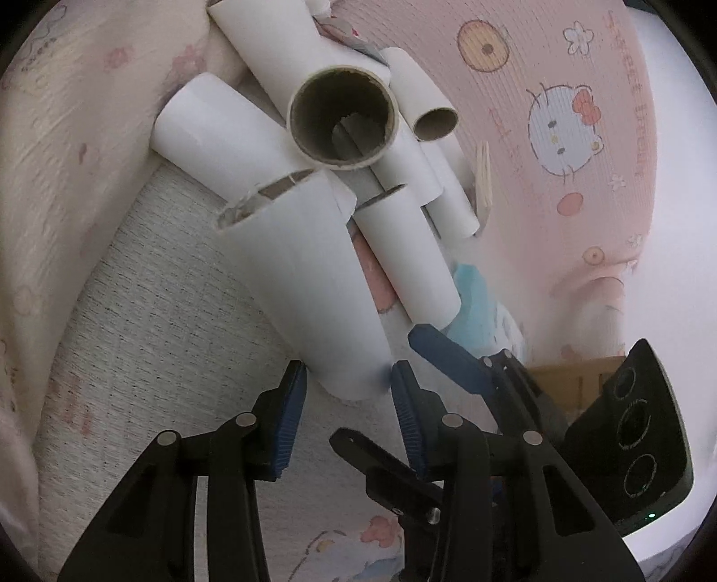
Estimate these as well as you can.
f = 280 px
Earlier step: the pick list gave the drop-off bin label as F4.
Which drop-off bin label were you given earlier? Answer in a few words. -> F4
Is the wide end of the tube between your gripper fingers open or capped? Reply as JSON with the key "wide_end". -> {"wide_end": "open"}
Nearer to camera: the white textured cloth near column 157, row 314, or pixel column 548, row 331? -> The white textured cloth near column 157, row 314.
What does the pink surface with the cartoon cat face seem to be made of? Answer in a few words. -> Fabric
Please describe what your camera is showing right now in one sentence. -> A black gripper is around the end of a white tube, with more white tubes piled beyond it on pale fabric beside pink fabric printed with a cartoon cat.
